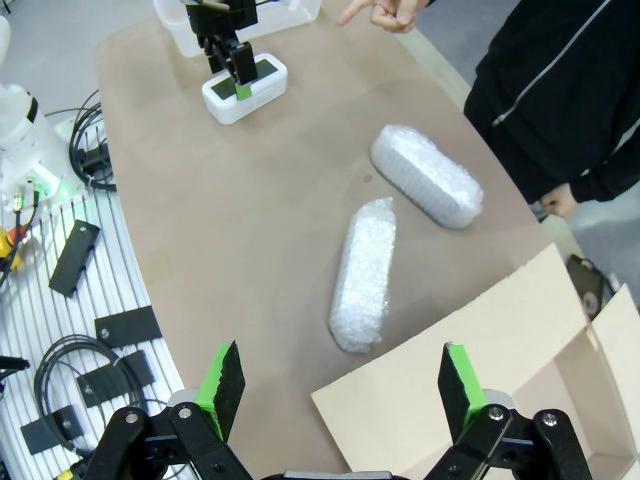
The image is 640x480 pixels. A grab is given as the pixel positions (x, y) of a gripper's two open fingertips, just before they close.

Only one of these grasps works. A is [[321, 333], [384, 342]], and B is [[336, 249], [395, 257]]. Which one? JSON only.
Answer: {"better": "B", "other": "off_balance"}

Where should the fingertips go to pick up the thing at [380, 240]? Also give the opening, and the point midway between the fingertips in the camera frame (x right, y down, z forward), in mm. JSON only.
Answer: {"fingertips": [[332, 265], [392, 275]], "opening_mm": 75, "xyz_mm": [51, 28, 434]}

